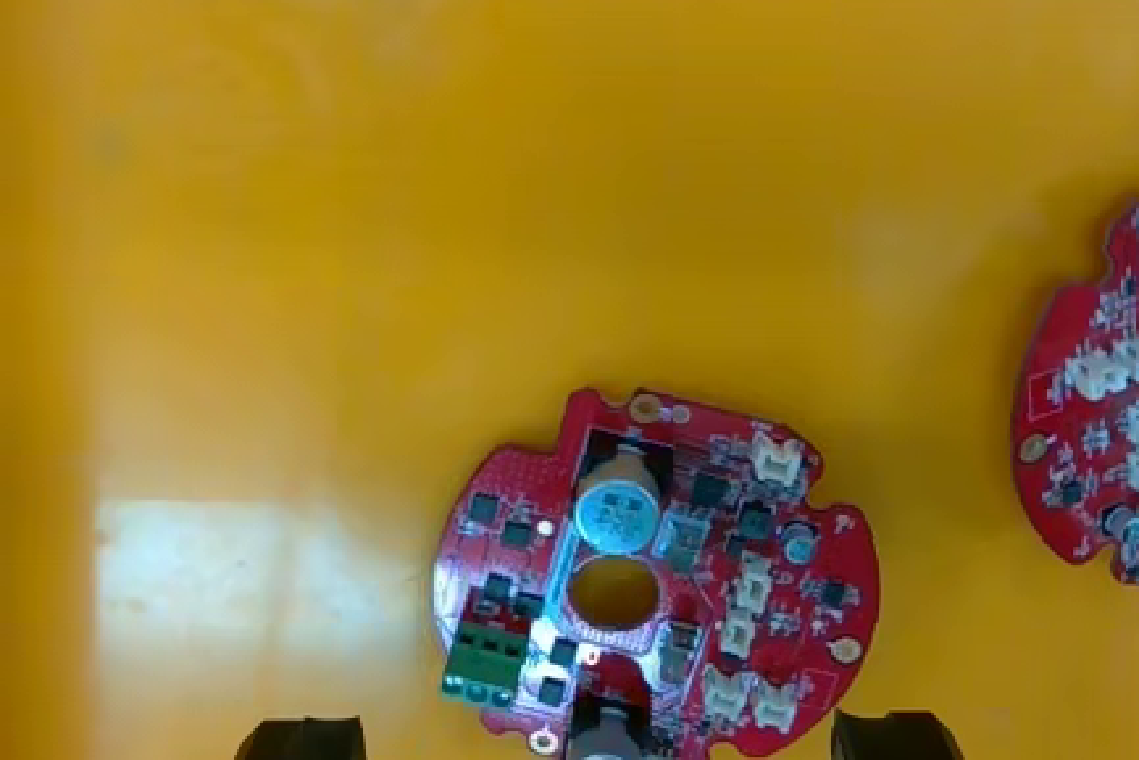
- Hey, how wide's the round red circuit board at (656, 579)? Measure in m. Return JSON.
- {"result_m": 0.091}
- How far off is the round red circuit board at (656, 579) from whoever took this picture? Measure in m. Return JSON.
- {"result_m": 0.215}
